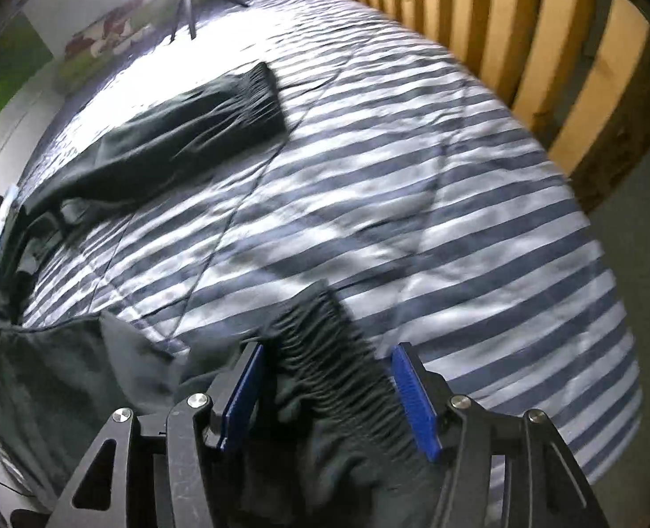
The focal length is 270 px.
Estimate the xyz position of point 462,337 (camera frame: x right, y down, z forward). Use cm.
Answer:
(6.8, 3.5, 12.1)

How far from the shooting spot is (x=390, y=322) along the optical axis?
0.132 m

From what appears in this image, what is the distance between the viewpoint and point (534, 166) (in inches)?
5.68

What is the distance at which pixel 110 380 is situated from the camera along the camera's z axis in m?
0.132

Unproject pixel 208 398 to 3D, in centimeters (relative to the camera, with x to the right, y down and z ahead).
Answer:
(-3.7, 4.1, 7.4)

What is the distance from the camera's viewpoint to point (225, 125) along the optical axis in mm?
201

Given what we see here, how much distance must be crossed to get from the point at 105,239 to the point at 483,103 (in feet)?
1.178

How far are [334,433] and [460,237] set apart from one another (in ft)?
0.394

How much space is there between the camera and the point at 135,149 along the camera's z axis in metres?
0.203

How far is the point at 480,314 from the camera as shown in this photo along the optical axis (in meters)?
0.123

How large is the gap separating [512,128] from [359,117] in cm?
12.1

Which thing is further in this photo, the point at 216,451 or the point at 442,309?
the point at 442,309

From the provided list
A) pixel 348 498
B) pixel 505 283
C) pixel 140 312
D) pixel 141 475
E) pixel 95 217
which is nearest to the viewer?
pixel 141 475

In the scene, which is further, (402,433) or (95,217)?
(95,217)

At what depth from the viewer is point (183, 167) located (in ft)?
0.654

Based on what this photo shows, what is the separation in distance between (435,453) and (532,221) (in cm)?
14.4

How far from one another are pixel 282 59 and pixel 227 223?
0.708 feet

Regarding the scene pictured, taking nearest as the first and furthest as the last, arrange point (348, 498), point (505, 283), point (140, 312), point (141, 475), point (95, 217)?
point (141, 475) < point (348, 498) < point (505, 283) < point (140, 312) < point (95, 217)

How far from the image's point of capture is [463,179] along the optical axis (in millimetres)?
151

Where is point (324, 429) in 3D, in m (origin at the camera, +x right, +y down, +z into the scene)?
(0.000, 0.077, 0.113)

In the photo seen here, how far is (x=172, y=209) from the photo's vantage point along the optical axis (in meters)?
0.194

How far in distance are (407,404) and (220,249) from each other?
0.457 feet
